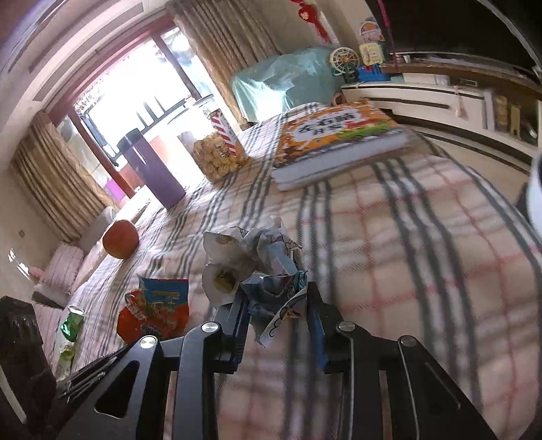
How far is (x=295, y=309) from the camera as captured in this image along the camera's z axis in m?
0.10

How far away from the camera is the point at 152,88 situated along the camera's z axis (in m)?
2.66

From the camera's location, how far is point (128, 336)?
0.13 meters

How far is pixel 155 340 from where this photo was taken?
6.0 cm

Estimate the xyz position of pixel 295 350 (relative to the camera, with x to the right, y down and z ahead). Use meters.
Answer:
(0.014, 0.077, 0.107)

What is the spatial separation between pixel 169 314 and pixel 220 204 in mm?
181

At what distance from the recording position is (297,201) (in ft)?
0.67

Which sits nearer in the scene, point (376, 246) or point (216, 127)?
point (376, 246)

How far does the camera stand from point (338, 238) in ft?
0.47

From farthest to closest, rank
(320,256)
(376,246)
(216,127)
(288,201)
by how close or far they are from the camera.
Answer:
1. (216,127)
2. (288,201)
3. (320,256)
4. (376,246)

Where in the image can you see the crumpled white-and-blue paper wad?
[250, 268]

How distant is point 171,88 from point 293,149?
12.587ft

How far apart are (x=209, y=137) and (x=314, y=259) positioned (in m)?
0.29

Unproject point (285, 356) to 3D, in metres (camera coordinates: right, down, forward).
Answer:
(0.008, 0.081, 0.106)

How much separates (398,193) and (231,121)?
2465 mm

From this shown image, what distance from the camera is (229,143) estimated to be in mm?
352

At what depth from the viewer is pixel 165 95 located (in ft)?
9.43

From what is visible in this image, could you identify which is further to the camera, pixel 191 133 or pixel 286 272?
pixel 191 133
